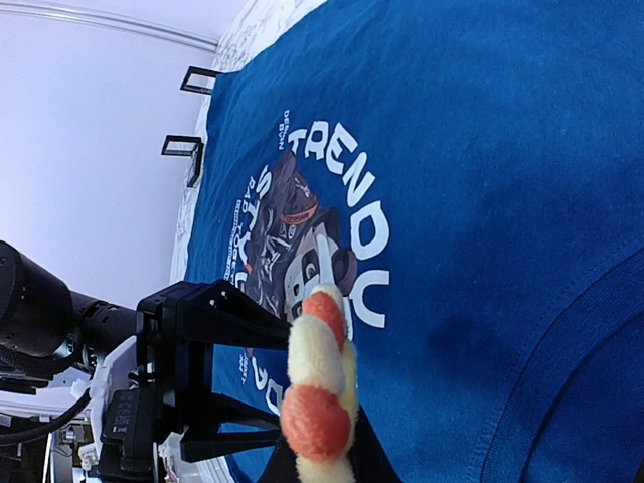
(1) What depth would a depth sensor at the camera report for the spot at pixel (76, 252)?
(A) 380 millimetres
(B) 677 millimetres
Solution: B
(2) Say how far the spot at pixel (76, 252) is from the spot at pixel (24, 266).
(A) 2196 millimetres
(B) 690 millimetres
(C) 1015 millimetres
(D) 1493 millimetres
Solution: B
(3) If I'm looking through this camera, how far away is the spot at pixel (319, 215)?
(A) 97 millimetres
(B) 210 millimetres
Solution: B
(4) How far does the spot at pixel (607, 114) lie from the point of view of this shot?
(A) 128 millimetres
(B) 76 millimetres
Solution: B
